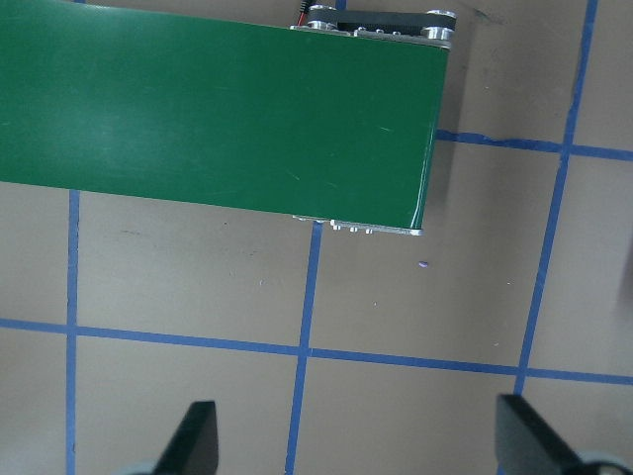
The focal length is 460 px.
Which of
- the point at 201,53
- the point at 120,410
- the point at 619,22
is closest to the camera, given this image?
the point at 201,53

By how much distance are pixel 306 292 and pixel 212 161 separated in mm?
172

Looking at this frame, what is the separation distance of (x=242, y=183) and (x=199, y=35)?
0.122 meters

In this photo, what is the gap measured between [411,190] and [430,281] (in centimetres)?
13.1

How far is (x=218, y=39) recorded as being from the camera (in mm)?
365

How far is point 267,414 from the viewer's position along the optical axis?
19.76 inches

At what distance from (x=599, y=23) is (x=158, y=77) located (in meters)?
0.408

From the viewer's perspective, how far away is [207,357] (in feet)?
1.603

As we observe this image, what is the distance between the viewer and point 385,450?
1.682 feet

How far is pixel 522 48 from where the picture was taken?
43.5 centimetres

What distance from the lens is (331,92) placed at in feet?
1.222

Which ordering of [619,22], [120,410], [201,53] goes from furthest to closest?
[120,410] > [619,22] > [201,53]

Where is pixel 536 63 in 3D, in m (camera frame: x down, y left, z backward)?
(-0.166, -0.207, -0.438)

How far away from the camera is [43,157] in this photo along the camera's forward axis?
37.7cm

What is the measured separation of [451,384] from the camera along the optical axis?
0.499 metres

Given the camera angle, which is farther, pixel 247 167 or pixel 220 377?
pixel 220 377

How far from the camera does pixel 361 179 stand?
0.383 meters

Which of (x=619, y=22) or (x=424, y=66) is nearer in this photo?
(x=424, y=66)

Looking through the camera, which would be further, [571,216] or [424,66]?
[571,216]

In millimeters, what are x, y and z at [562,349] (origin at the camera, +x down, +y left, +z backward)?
(122, -261, -493)

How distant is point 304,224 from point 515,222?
216mm

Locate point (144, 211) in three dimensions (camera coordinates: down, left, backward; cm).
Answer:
(-2.6, 17.6, -45.8)

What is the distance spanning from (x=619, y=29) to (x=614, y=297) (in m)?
0.268
